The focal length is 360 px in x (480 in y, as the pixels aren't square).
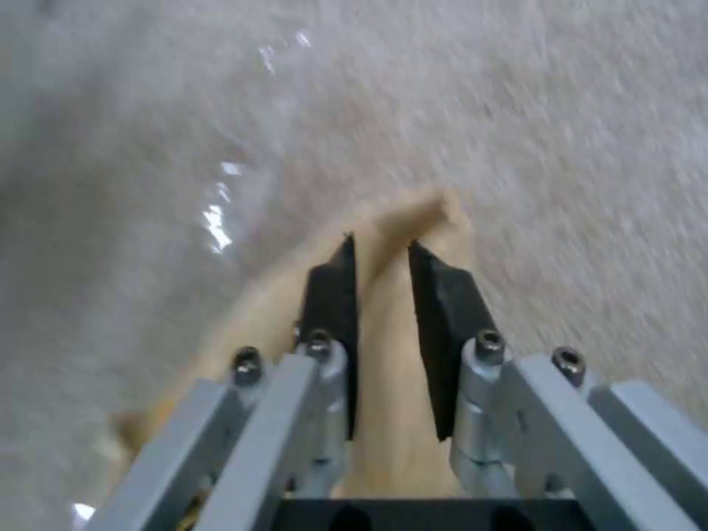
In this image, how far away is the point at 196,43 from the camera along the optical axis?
1.155 ft

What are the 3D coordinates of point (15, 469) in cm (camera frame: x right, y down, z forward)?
(-19.4, 8.8, 20.5)

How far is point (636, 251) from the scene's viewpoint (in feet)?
0.694

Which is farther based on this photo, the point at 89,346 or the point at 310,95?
the point at 310,95

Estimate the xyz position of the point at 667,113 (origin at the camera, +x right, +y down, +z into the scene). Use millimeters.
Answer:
(214, -78, 246)

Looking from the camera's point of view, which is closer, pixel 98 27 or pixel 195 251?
pixel 195 251

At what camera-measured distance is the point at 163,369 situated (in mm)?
218

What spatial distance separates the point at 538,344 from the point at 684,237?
0.343 feet

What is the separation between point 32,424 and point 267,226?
0.166 meters

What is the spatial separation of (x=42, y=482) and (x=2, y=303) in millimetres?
117

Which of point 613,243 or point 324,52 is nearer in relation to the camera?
point 613,243

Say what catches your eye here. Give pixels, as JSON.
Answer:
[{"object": "bag", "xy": [391, 310]}]

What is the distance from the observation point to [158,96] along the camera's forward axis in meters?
0.326

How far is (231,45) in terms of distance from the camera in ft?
1.123

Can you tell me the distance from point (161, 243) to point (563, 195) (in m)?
0.277

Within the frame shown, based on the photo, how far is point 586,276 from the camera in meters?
0.210

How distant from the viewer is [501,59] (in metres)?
0.286

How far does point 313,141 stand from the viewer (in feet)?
0.916
